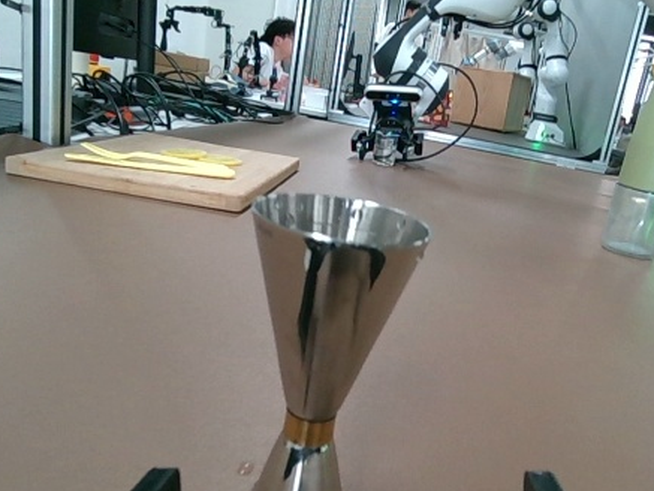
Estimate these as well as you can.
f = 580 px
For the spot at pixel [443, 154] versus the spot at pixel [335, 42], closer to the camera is the spot at pixel [443, 154].
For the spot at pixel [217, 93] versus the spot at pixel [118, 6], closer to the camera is the spot at pixel [118, 6].
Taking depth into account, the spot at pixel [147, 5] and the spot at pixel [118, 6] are 0.08 meters apart.
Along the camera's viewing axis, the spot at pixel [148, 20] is 1.46 meters out.
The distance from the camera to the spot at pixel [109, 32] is 1.38 meters.
